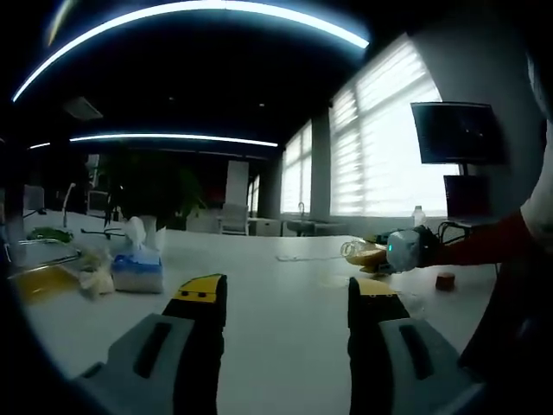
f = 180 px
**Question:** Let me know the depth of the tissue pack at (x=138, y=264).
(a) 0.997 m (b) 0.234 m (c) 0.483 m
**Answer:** b

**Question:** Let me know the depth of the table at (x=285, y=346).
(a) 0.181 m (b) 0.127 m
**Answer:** a

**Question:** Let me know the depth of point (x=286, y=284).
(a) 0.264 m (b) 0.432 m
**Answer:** b

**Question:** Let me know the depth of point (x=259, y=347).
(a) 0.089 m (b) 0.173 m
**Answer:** b

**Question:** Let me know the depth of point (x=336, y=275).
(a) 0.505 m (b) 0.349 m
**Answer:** a

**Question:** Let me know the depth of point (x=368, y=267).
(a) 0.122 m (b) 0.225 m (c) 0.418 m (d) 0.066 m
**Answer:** c

